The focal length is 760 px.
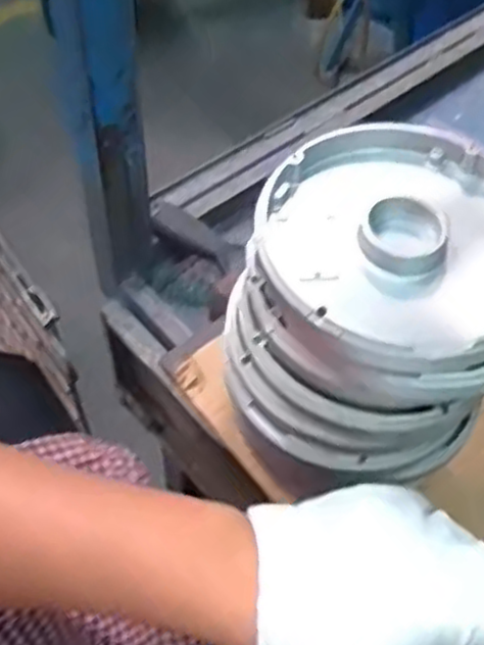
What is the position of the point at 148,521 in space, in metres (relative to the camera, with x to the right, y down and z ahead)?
(-0.040, 0.081, 0.341)

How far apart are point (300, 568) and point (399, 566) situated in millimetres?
42

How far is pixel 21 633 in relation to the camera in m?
0.46

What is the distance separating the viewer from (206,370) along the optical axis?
0.55 meters

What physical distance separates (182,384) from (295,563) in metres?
0.21

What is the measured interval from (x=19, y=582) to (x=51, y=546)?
2.0 centimetres

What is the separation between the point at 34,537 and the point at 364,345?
160mm

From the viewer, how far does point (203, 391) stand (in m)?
0.54

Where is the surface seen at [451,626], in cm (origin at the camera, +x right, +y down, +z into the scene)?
(8.1, 11.3, 31.9)

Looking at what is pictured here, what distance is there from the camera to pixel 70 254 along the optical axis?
140.8 cm

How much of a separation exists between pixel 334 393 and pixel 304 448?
4.8 centimetres

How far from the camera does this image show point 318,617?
33.4 cm

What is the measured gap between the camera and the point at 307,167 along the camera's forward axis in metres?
0.40

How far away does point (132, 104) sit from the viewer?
1.842 ft

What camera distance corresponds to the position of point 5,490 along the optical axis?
33.9 cm

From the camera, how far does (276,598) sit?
1.121ft

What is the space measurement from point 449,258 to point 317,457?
0.12 m

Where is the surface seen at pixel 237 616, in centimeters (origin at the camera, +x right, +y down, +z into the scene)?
(-0.2, 11.1, 31.9)
